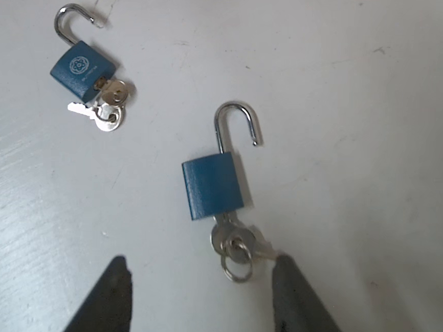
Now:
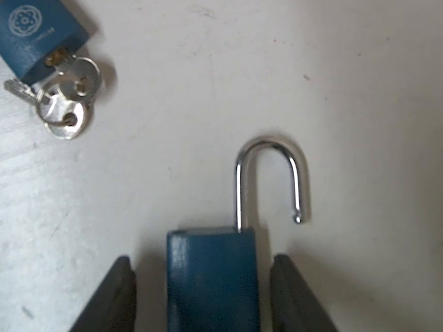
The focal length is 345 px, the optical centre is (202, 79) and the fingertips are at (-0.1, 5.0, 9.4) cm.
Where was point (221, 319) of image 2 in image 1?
[220, 200]
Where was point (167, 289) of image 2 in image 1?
[186, 192]
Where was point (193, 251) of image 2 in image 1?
[197, 168]
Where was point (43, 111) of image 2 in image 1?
[97, 114]
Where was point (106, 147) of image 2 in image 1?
[136, 129]
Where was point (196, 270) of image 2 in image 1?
[200, 177]
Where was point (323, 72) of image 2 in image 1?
[256, 63]
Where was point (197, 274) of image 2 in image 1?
[202, 179]
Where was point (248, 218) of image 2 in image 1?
[227, 147]
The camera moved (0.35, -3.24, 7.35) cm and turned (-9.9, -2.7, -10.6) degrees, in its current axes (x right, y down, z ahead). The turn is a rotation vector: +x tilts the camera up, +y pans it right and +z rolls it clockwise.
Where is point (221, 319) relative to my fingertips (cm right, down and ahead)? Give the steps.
Match in image 1: (220, 200)
Lens distortion: small
Without the rotation = (220, 200) rotated by (9.9, 2.7, 10.6) degrees = (219, 139)
Shift in y = 139 - 319 = -180 px
Pixels from centre = 139 - 79 = 60 px
Depth = (focal length * move down - pixels from centre * move ahead) / shift = (345 * (-3.24) - 60 * 7.35) / (-180) = (-1117.8 - 441) / (-180) = -1558.8 / (-180) = 8.7 cm
Right of the camera ≈ 0.5 cm
Down from the camera ≈ 5.7 cm
Offset = (right, down, depth) - fingertips = (0.5, 5.7, 8.7) - (-0.1, 5.0, 9.4) = (0.6, 0.7, -0.7) cm
If I closed now, would that point be between the fingertips? yes
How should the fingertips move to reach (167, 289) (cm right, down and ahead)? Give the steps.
Match in image 1: (186, 192)
Lens distortion: small
Without the rotation = (186, 192) rotated by (9.9, 2.7, 10.6) degrees = (188, 126)
Shift in y = 126 - 289 = -163 px
Pixels from centre = 126 - 79 = 47 px
Depth = (focal length * move down - pixels from centre * move ahead) / shift = (345 * (-3.24) - 47 * 7.35) / (-163) = (-1117.8 - 345.45) / (-163) = -1463.25 / (-163) = 9.0 cm
Right of the camera ≈ -0.9 cm
Down from the camera ≈ 5.1 cm
Offset = (right, down, depth) - fingertips = (-0.9, 5.1, 9.0) - (-0.1, 5.0, 9.4) = (-0.8, 0.1, -0.4) cm
If I closed now, would that point be between the fingertips? yes
